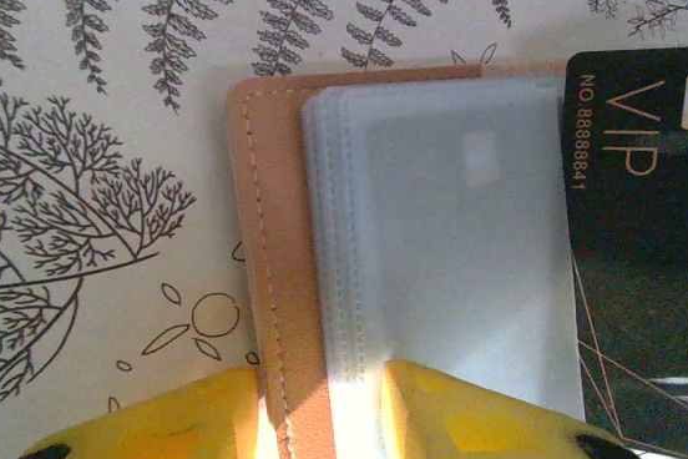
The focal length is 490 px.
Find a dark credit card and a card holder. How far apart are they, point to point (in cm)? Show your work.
Dark credit card: at (630, 285), depth ≈ 10.3 cm
Card holder: at (276, 285), depth ≈ 9.0 cm
Difference in the image plane ≈ 7.5 cm
Depth difference = 10.3 - 9.0 = 1.3 cm
Straight-line distance = √(difference in the image plane² + depth difference²) = √(7.5² + 1.3²) = 7.6 cm
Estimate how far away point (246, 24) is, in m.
0.093
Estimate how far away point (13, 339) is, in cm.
8.1
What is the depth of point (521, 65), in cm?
11.7
